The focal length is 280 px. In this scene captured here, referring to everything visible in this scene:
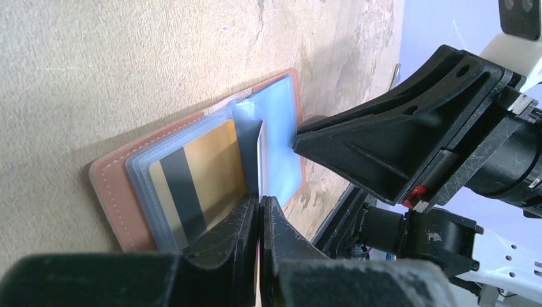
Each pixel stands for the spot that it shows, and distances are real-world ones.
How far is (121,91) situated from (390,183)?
16.9 cm

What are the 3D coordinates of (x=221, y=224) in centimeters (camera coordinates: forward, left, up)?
(9.9, 1.9, -2.5)

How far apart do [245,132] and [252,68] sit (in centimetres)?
4.1

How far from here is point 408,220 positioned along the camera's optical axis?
38.0cm

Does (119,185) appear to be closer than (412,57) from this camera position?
Yes

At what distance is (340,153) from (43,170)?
0.163 m

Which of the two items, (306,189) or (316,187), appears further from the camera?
(316,187)

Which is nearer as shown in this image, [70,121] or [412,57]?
[70,121]

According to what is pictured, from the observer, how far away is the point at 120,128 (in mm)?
109

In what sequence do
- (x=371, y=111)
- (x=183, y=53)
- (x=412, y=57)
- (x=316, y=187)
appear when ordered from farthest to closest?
(x=412, y=57) → (x=316, y=187) → (x=371, y=111) → (x=183, y=53)

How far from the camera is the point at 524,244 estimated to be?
58.3cm

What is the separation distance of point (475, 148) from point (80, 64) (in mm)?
194

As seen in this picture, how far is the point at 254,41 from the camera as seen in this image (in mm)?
168

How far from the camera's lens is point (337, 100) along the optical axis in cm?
29.9

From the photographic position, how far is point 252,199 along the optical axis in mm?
131

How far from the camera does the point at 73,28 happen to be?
90mm

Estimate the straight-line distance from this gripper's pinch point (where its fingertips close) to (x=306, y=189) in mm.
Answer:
132

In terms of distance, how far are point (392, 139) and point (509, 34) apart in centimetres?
10.1

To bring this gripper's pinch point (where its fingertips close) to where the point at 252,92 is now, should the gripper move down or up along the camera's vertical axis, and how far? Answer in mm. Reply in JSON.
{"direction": "up", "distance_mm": 64}

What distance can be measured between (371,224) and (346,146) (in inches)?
9.97

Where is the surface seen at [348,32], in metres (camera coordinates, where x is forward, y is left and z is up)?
(0.289, -0.077, 0.131)

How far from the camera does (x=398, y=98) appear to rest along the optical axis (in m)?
0.187

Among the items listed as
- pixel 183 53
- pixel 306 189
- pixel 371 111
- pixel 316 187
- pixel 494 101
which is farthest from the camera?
pixel 316 187

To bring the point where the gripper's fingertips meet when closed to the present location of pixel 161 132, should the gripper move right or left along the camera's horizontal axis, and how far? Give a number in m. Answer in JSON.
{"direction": "left", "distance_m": 0.043}

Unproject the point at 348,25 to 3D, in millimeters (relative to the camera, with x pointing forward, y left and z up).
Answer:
(289, -77, 137)

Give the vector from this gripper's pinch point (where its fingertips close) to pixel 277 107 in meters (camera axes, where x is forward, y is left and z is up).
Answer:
(0.042, -0.009, 0.057)

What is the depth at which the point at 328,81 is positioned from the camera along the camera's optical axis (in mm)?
270
